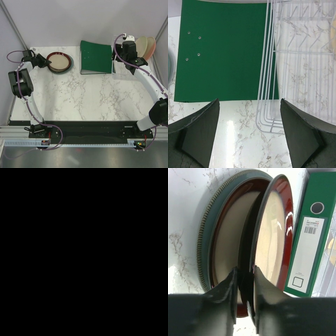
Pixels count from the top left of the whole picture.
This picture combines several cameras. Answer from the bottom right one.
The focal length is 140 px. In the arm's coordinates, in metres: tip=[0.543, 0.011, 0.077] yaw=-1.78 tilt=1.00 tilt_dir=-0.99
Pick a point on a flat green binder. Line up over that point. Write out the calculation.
Flat green binder: pixel (312, 234)
Spot straight below the gripper: (213, 258)
Offset right in the image ~ 0.259 m
Offset up in the image ~ 0.015 m
Image right, in the arm's axes = (cos(yaw), sin(yaw)) = (cos(-1.78), sin(-1.78)) = (-0.208, -0.978)
Image up, in the arm's axes = (-sin(yaw), cos(yaw)) = (0.978, -0.208)
Move = offset right * image right + offset up * image up = 0.259 * (-0.208, -0.978) + 0.015 * (0.978, -0.208) = (-0.039, -0.256) m
Goal = tip + move = (0.543, 0.011) + (-0.039, -0.256) = (0.504, -0.245) m
Distance to move = sqrt((-0.039)**2 + (-0.256)**2) = 0.259 m
Lined up before the move (within 0.02 m)? 0.259 >= 0.02, so no
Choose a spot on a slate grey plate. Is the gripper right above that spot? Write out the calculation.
Slate grey plate: pixel (203, 241)
Spot straight below the gripper: (213, 258)
Offset right in the image ~ -0.028 m
Offset up in the image ~ 0.030 m
Image right, in the arm's axes = (cos(yaw), sin(yaw)) = (cos(-1.78), sin(-1.78)) = (-0.208, -0.978)
Image up, in the arm's axes = (-sin(yaw), cos(yaw)) = (0.978, -0.208)
Move = offset right * image right + offset up * image up = -0.028 * (-0.208, -0.978) + 0.030 * (0.978, -0.208) = (0.035, 0.021) m
Goal = tip + move = (0.543, 0.011) + (0.035, 0.021) = (0.578, 0.032) m
Distance to move = sqrt(0.035**2 + 0.021**2) = 0.041 m
Lined up (within 0.02 m)? 0.041 >= 0.02, so no
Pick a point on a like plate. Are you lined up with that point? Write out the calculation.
Like plate: pixel (226, 238)
Spot straight below the gripper: (213, 258)
Offset right in the image ~ -0.008 m, ignoring height (the point only appears right of the landing spot because of the viewpoint)
Offset up in the image ~ 0.033 m
Image right, in the arm's axes = (cos(yaw), sin(yaw)) = (cos(-1.78), sin(-1.78)) = (-0.208, -0.978)
Image up, in the arm's axes = (-sin(yaw), cos(yaw)) = (0.978, -0.208)
Move = offset right * image right + offset up * image up = -0.008 * (-0.208, -0.978) + 0.033 * (0.978, -0.208) = (0.034, 0.001) m
Goal = tip + move = (0.543, 0.011) + (0.034, 0.001) = (0.577, 0.012) m
Distance to move = sqrt(0.034**2 + 0.001**2) = 0.034 m
Lined up (within 0.02 m)? 0.034 >= 0.02, so no
